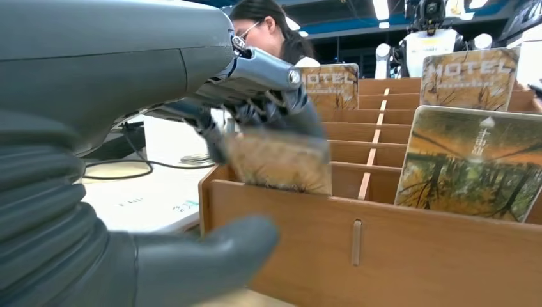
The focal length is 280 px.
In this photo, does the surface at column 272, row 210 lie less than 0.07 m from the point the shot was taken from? No
